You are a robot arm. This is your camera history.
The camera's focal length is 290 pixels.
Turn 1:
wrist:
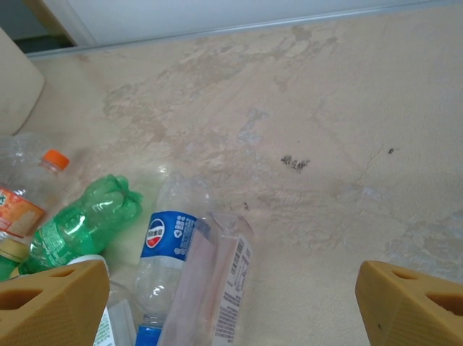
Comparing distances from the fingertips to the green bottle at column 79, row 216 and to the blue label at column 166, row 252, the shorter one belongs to the blue label.
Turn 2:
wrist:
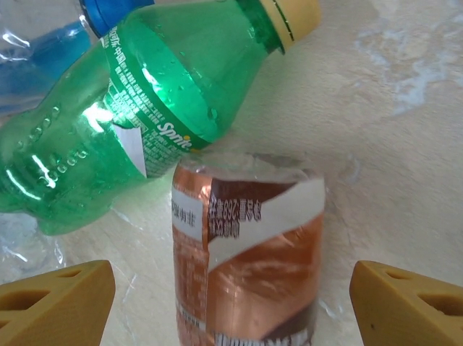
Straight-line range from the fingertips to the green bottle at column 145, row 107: 0.06m.
